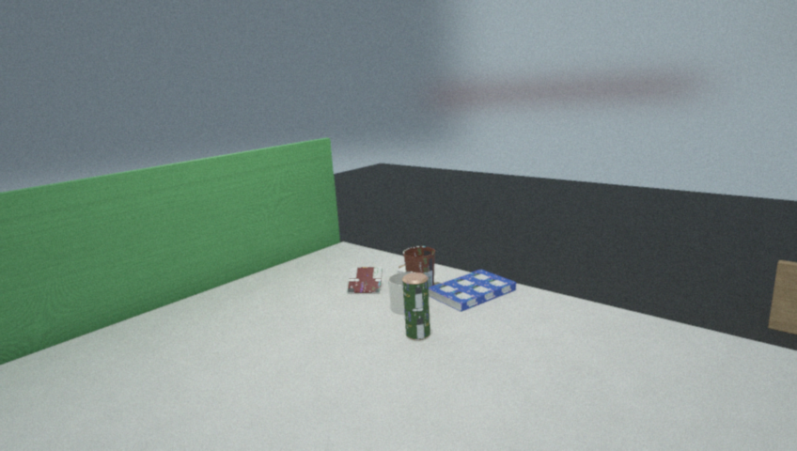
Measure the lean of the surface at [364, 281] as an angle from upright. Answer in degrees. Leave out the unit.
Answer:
51
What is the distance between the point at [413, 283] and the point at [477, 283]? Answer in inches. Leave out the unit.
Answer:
12
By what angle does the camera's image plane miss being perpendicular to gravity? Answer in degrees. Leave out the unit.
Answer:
74
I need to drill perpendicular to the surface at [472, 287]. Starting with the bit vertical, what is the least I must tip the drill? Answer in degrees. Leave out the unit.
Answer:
0
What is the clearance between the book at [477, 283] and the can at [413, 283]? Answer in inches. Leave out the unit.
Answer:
5
